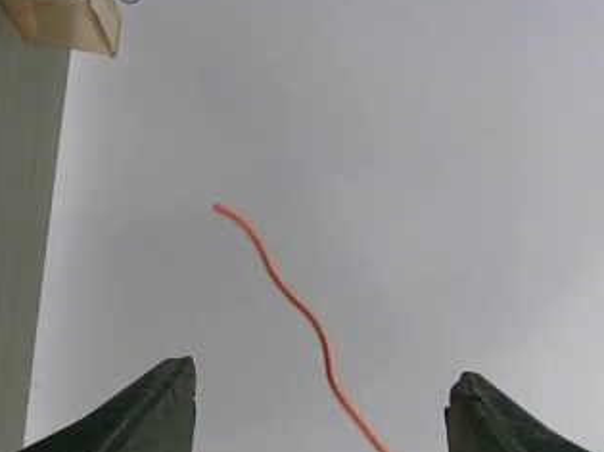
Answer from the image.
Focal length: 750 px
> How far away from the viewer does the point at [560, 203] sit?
69.7 cm
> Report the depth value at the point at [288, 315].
68.4 cm
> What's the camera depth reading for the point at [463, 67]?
71.5 cm
